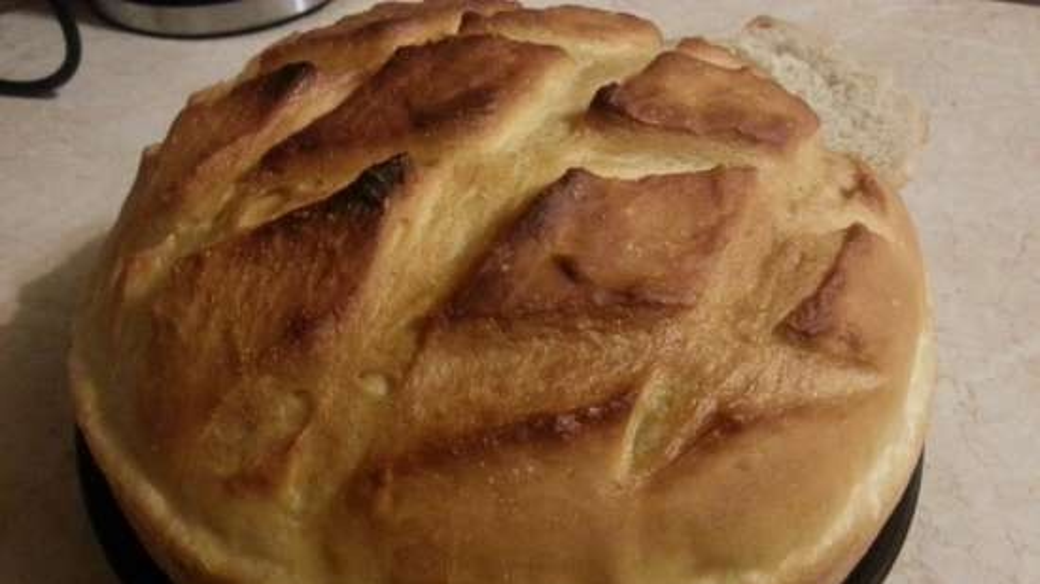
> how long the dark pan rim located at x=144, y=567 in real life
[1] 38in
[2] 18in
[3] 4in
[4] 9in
4
